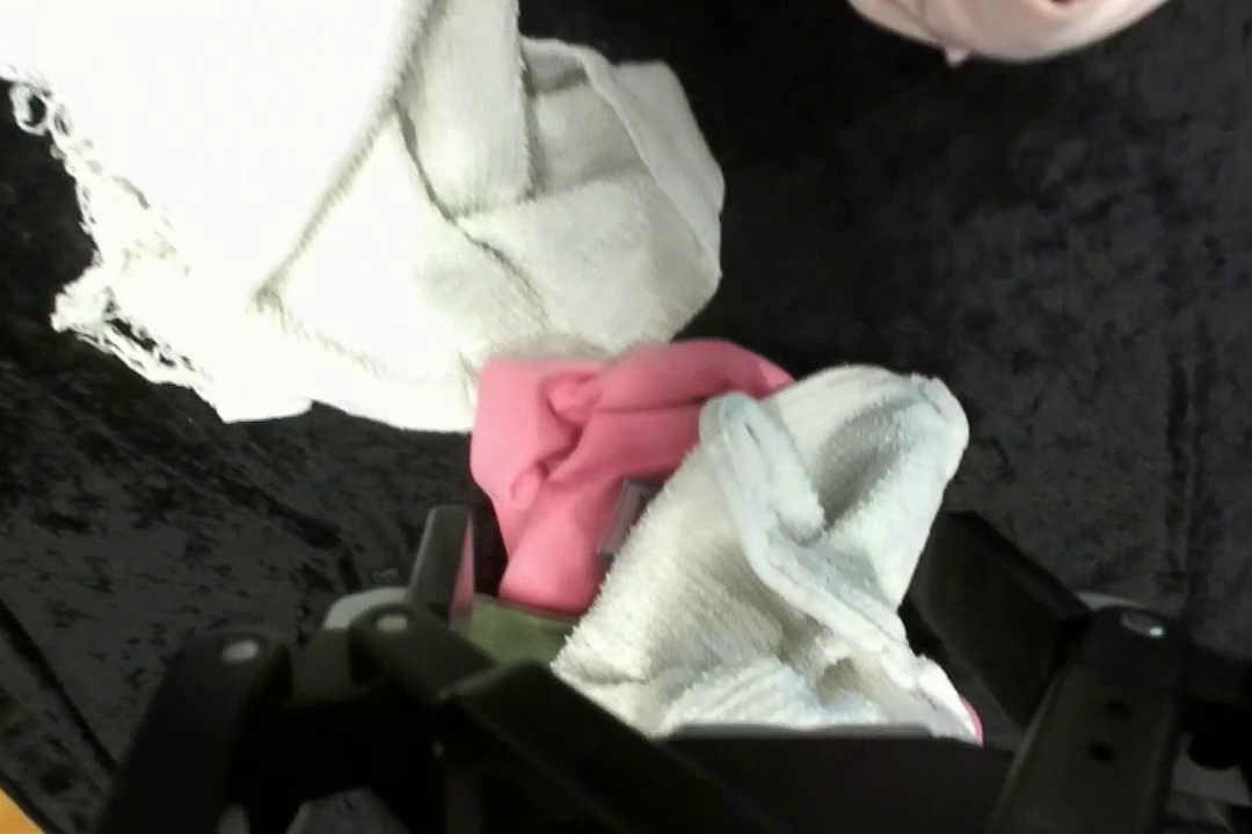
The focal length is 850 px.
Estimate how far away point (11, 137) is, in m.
0.34
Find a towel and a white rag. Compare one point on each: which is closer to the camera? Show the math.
Towel: pixel (587, 424), depth ≈ 34.4 cm
White rag: pixel (401, 198), depth ≈ 31.1 cm
Depths: 31.1 < 34.4
Answer: white rag
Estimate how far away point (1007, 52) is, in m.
0.23
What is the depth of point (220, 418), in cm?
37.4
